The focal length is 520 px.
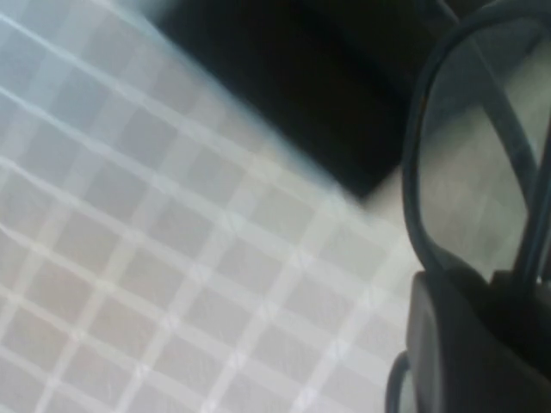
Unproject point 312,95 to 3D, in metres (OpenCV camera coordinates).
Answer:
(0.022, -0.058, 0.258)

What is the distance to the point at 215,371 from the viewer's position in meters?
0.32

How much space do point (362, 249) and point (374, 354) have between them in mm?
63

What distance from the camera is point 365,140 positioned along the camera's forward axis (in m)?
0.26

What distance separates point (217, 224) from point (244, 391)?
0.343 ft

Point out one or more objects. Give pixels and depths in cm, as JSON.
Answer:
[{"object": "case", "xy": [293, 78], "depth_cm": 25.9}]

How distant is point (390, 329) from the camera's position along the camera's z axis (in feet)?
0.99

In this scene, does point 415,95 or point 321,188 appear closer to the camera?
point 415,95

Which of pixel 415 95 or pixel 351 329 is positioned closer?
pixel 415 95

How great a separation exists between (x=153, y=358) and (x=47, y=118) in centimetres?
16.3

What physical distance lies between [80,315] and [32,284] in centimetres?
3.7

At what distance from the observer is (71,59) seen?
31.7cm

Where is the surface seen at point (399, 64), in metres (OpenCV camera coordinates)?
(0.063, -0.071, 0.249)

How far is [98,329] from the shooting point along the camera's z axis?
33.0 centimetres

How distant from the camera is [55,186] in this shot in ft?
1.07

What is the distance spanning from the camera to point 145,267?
12.61 inches

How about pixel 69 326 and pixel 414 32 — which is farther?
pixel 69 326

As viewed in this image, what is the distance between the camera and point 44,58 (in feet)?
1.05
